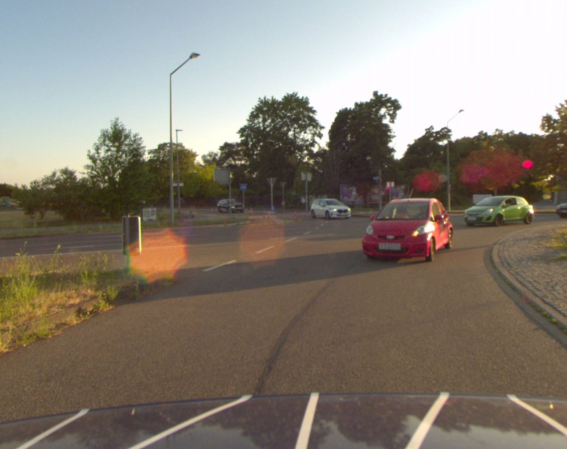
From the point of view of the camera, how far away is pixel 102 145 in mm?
29887

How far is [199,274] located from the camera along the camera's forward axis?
29.7ft

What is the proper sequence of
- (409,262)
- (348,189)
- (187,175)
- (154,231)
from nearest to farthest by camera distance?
(409,262), (154,231), (348,189), (187,175)

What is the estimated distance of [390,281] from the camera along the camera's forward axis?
729 centimetres

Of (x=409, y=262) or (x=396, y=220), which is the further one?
(x=396, y=220)

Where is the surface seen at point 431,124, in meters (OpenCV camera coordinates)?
(29.64, -19.69, 72.79)

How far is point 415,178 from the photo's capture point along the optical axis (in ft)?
177

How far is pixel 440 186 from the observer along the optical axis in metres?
53.1

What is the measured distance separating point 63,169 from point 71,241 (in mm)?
12621

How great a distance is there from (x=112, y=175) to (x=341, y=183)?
94.7ft

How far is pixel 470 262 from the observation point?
885 centimetres

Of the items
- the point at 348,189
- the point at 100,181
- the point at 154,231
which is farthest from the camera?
the point at 348,189

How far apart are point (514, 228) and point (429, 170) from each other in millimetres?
39203

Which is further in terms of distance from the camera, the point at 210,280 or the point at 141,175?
the point at 141,175

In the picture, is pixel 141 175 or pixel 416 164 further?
pixel 416 164

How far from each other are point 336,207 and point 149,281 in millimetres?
22270

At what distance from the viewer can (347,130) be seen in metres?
52.5

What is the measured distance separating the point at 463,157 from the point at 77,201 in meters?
69.0

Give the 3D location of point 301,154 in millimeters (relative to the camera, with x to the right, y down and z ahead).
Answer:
(3545, -12529, 68423)

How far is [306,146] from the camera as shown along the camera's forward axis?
229 feet

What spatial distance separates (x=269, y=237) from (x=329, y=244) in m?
3.94

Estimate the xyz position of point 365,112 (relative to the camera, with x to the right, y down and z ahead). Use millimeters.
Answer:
(11100, -14831, 49344)

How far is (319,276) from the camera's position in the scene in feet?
26.8
